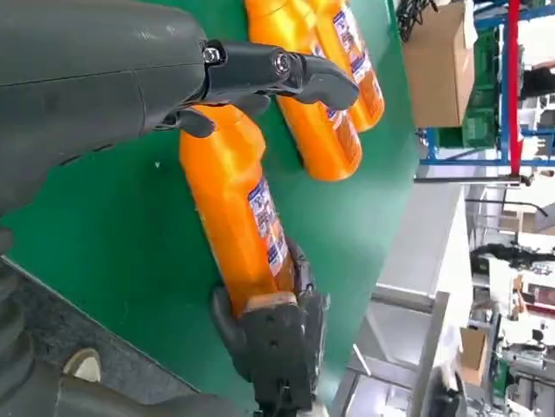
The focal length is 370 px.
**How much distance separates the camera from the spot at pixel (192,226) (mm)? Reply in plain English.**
It's 376 mm away.

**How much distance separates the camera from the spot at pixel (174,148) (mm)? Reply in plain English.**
It's 350 mm away.

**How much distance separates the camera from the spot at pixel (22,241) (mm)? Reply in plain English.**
It's 245 mm away.

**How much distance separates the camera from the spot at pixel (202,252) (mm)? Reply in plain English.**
It's 390 mm away.

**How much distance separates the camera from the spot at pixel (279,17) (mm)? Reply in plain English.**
It's 368 mm away.

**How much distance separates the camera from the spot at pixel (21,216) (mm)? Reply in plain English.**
It's 243 mm away.

